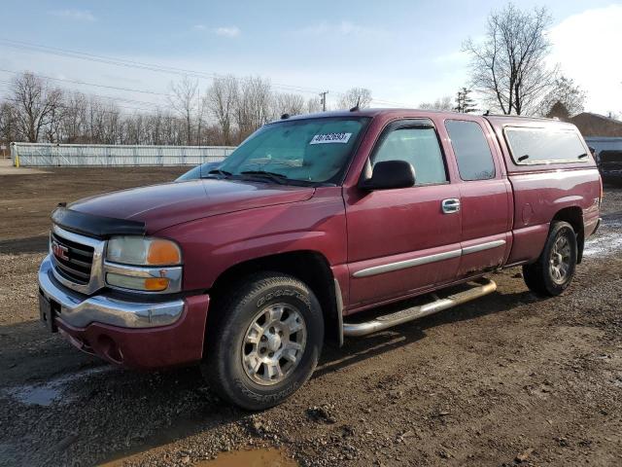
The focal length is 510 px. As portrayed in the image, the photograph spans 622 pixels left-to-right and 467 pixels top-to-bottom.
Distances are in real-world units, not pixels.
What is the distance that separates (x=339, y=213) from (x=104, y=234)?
59.3 inches

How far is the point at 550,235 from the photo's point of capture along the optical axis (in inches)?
214

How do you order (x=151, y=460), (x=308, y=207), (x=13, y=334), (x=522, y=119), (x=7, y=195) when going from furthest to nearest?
(x=7, y=195) → (x=522, y=119) → (x=13, y=334) → (x=308, y=207) → (x=151, y=460)

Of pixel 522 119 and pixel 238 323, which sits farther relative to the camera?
pixel 522 119

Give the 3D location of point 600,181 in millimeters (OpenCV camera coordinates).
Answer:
(3507, -631, 6168)

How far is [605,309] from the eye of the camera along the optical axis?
5.23m

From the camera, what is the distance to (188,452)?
9.29 ft

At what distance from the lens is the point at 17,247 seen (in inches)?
338

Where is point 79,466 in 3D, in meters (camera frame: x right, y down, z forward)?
(-1.23, 1.24, 2.70)

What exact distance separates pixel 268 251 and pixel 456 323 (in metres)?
2.55

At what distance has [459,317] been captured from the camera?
511cm

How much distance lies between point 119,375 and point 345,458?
1920 mm

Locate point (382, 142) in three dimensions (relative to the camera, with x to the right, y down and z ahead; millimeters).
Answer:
(553, -703, 3934)

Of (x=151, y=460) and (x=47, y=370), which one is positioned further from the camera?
(x=47, y=370)

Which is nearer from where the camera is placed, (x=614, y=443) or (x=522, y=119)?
(x=614, y=443)

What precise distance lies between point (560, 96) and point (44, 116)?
7175cm

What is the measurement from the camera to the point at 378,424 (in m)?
3.10

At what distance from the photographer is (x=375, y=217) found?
3693 millimetres

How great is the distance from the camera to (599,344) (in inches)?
171

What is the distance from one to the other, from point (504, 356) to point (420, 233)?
123cm

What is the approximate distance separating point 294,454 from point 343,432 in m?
0.35

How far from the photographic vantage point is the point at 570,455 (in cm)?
278

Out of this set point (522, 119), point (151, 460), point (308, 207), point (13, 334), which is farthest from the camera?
point (522, 119)
